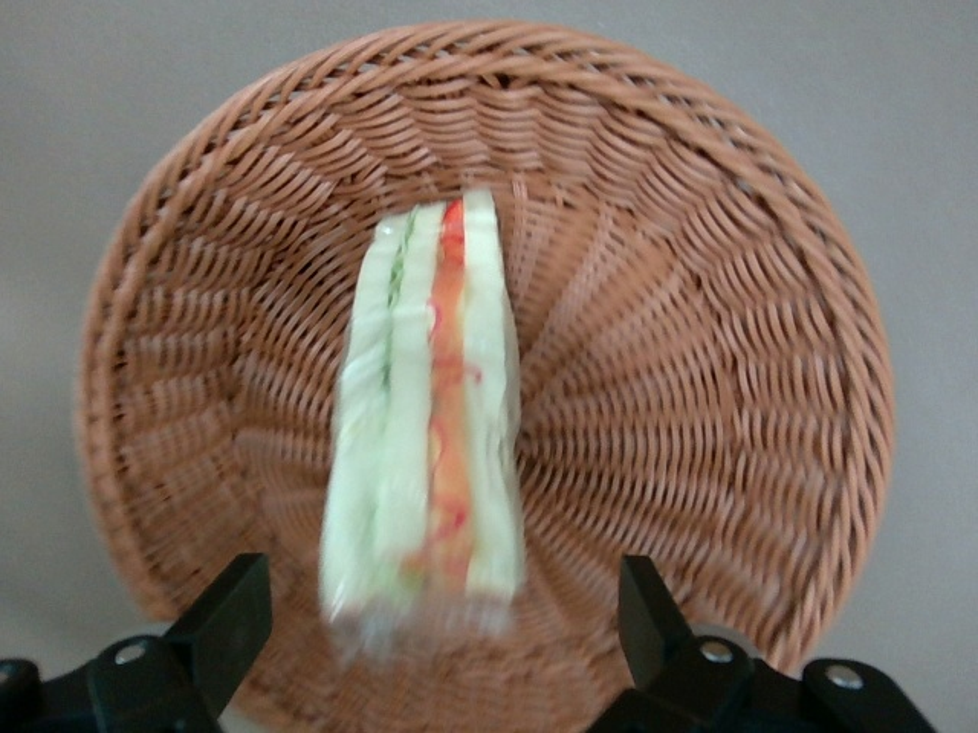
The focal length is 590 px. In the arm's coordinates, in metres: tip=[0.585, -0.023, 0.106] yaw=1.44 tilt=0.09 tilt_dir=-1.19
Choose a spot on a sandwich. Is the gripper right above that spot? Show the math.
Sandwich: pixel (428, 443)
Going straight down, the gripper lands at: (449, 564)
Error right in the picture ≈ -0.004 m
Error up in the picture ≈ 0.036 m
Picture right, in the arm's axes = (cos(yaw), sin(yaw)) = (cos(1.44), sin(1.44)) = (0.130, 0.991)
Picture up, in the arm's axes = (-sin(yaw), cos(yaw)) = (-0.991, 0.130)
Move = error right * picture right + error up * picture up = -0.004 * (0.130, 0.991) + 0.036 * (-0.991, 0.130) = (-0.036, 0.001) m
Goal = tip + move = (0.585, -0.023) + (-0.036, 0.001) = (0.549, -0.022) m
Distance to move = sqrt((-0.036)^2 + 0.001^2) = 0.036 m
Lined up (within 0.02 m)? 0.036 >= 0.02, so no
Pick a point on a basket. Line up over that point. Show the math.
Basket: pixel (732, 277)
Going straight down, the gripper lands at: (449, 564)
Error right in the picture ≈ 0.096 m
Error up in the picture ≈ 0.074 m
Picture right, in the arm's axes = (cos(yaw), sin(yaw)) = (cos(1.44), sin(1.44)) = (0.130, 0.991)
Picture up, in the arm's axes = (-sin(yaw), cos(yaw)) = (-0.991, 0.130)
Move = error right * picture right + error up * picture up = 0.096 * (0.130, 0.991) + 0.074 * (-0.991, 0.130) = (-0.061, 0.105) m
Goal = tip + move = (0.585, -0.023) + (-0.061, 0.105) = (0.524, 0.082) m
Distance to move = sqrt((-0.061)^2 + 0.105^2) = 0.121 m
Already lined up (within 0.02 m)? 0.121 >= 0.02, so no
